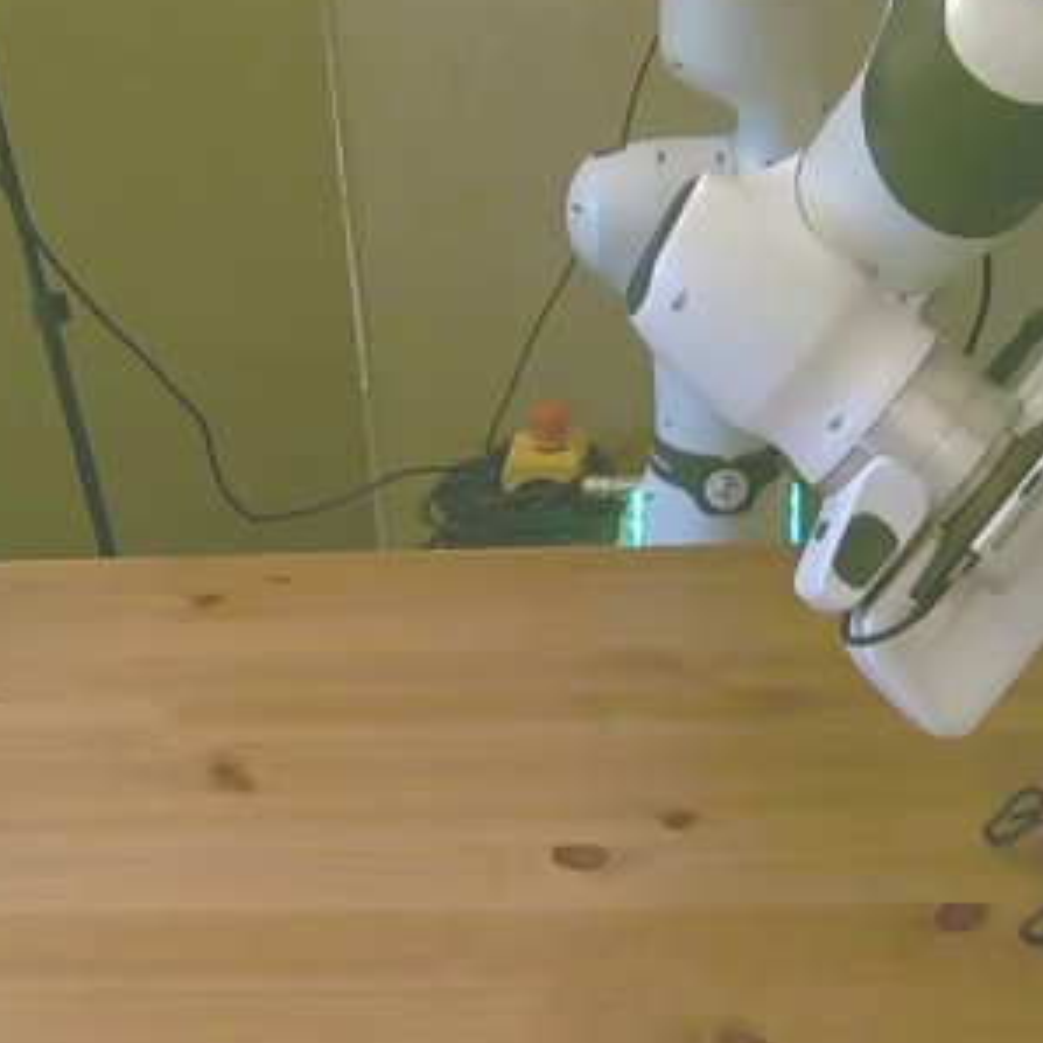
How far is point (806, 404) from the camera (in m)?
0.603
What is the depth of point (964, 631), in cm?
62.1
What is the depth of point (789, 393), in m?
0.602
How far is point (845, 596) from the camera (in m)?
0.608
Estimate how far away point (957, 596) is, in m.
0.623
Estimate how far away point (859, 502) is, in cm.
60.5
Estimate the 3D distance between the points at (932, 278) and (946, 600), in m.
0.144
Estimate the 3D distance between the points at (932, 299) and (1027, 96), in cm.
11.9
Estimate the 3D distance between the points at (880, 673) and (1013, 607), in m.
0.067
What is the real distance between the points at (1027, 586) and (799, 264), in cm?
17.5
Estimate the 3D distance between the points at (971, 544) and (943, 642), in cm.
4.6
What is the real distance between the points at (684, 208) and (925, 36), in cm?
11.6
